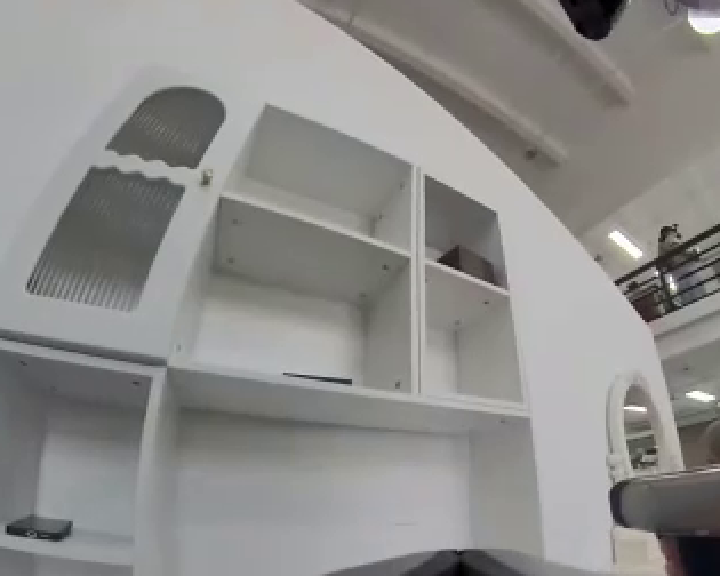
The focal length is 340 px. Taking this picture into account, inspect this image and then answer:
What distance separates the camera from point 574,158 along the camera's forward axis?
3.856 meters

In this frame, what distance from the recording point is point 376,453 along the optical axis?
27.37 inches

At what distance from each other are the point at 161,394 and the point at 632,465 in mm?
1554

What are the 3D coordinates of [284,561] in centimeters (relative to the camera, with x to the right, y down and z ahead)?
(-16.5, 49.0, 51.3)

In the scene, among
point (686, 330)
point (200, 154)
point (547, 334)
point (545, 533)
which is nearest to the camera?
point (545, 533)

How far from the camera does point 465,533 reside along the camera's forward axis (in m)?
0.643

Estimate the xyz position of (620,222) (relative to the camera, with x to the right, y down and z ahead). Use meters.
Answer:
(3.483, -1.114, 4.063)

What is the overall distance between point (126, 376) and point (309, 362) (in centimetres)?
40.0

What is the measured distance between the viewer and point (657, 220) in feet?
12.577

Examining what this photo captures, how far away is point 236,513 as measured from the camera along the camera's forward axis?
0.543m

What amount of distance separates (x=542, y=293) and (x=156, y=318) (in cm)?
139.3

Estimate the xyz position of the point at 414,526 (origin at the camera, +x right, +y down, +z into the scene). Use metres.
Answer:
(0.105, 0.515, 0.622)

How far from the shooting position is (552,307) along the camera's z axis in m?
1.344

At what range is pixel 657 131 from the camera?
3197mm

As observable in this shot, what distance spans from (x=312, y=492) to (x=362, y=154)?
0.781 meters

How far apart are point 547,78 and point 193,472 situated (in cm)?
439.8

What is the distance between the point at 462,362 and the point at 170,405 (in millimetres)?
695

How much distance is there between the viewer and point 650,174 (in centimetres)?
355.4

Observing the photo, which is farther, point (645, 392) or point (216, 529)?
point (645, 392)

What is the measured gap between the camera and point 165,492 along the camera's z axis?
0.458 meters

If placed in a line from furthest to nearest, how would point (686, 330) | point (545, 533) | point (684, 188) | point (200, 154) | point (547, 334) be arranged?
point (684, 188)
point (686, 330)
point (547, 334)
point (200, 154)
point (545, 533)

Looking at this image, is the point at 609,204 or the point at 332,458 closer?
the point at 332,458

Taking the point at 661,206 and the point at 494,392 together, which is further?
the point at 661,206
